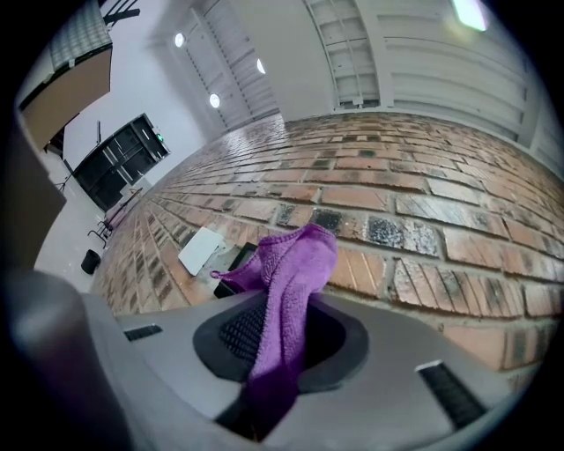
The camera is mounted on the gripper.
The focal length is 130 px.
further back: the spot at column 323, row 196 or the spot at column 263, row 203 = the spot at column 263, row 203
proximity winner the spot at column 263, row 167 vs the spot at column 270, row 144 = the spot at column 263, row 167
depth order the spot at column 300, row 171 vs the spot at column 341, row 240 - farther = the spot at column 300, row 171
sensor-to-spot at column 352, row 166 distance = 26.2 cm
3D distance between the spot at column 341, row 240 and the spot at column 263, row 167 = 34.7 cm
